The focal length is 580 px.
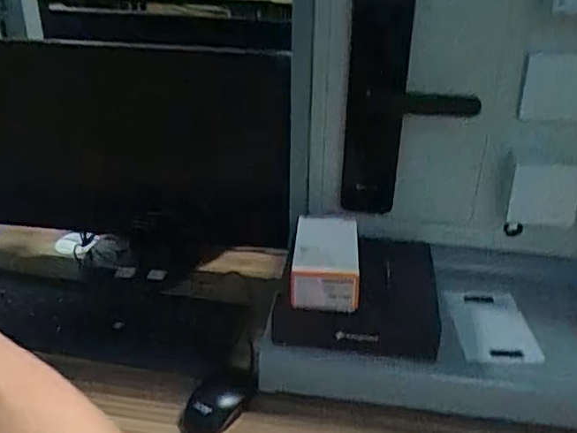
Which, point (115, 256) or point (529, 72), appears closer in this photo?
point (529, 72)

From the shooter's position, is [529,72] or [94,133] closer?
[529,72]

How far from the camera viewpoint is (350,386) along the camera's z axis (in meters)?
0.703

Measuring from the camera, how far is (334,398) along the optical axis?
0.712 metres

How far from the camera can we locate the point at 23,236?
1000 millimetres

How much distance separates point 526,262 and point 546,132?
19.4 centimetres

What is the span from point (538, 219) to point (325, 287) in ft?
1.118

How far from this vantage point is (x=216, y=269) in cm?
98.0

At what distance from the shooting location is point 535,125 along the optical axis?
769 mm

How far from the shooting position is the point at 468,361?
27.15 inches

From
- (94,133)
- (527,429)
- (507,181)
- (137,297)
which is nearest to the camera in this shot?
(527,429)

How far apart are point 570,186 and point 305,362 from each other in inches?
16.37

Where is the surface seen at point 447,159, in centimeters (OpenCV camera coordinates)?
(22.1, -7.9, 80.5)

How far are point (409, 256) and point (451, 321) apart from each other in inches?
4.65

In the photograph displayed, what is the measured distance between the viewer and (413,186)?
32.52 inches

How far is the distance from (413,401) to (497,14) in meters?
0.487

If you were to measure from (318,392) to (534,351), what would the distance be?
267mm

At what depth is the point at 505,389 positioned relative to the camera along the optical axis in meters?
0.692

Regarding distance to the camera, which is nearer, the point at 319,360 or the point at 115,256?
the point at 319,360

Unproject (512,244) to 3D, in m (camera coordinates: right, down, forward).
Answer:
(0.325, 0.041, 0.840)

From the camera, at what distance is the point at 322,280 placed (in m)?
0.676

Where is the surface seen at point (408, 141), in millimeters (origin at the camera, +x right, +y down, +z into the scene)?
(163, -101, 789)

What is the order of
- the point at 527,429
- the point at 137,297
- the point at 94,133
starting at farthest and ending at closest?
1. the point at 94,133
2. the point at 137,297
3. the point at 527,429
